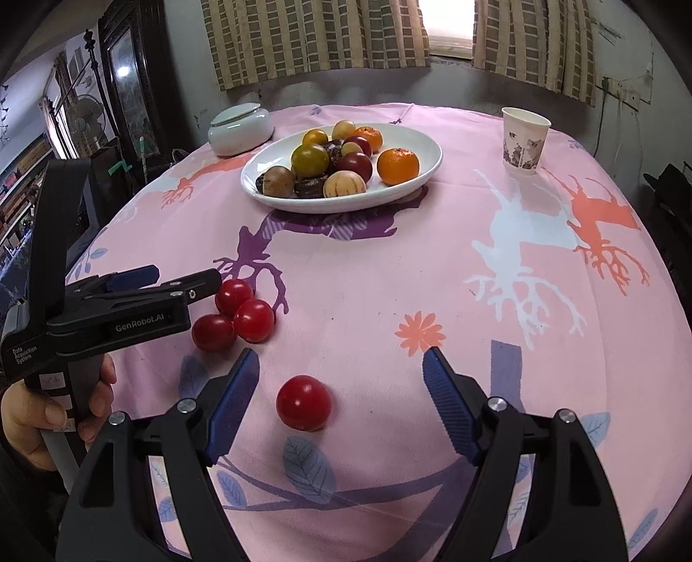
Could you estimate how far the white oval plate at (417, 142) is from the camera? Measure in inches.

12.7 inches

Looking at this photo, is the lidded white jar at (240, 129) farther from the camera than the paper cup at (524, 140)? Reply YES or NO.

YES

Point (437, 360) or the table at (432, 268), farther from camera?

the table at (432, 268)

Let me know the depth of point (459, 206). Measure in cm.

25.2 centimeters

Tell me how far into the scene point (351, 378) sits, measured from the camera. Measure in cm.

15.7 centimeters

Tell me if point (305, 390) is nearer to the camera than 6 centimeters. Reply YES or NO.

NO

